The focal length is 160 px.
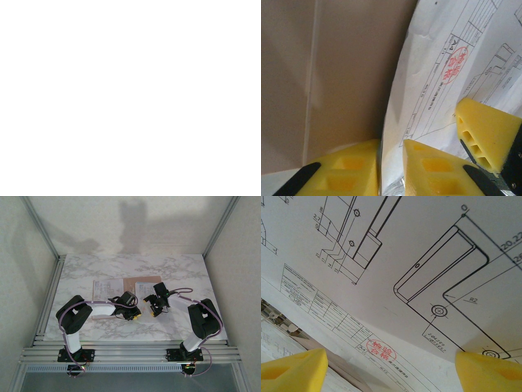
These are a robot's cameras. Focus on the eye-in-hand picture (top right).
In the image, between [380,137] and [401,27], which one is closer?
[401,27]

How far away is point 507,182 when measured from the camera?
122 millimetres

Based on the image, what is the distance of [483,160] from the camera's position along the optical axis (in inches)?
5.40

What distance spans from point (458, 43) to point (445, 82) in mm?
25

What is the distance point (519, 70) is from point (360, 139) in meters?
0.231

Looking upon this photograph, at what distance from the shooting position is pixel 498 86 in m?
0.192

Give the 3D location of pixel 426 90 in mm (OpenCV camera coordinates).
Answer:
(20, -4, 92)

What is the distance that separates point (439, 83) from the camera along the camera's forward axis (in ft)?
0.322

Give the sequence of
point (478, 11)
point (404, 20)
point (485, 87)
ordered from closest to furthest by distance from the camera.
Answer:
point (404, 20), point (478, 11), point (485, 87)

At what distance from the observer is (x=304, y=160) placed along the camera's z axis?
69 millimetres

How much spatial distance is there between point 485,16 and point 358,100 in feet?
0.279

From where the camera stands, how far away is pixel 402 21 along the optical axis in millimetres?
61

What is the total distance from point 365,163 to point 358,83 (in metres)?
0.033

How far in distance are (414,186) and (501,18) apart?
0.116m

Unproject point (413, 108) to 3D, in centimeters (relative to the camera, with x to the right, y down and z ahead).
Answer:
(1.2, 0.6, 9.3)

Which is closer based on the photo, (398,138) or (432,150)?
(432,150)

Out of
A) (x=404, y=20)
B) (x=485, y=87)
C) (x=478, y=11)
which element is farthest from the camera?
(x=485, y=87)

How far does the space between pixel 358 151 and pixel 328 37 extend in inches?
1.99

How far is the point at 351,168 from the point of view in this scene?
7.2cm

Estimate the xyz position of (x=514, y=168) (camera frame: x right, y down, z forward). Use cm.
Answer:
(9.6, 5.5, 12.6)

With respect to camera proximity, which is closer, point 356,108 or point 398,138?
point 356,108

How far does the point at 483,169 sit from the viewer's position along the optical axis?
0.456ft

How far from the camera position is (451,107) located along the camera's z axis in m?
0.136
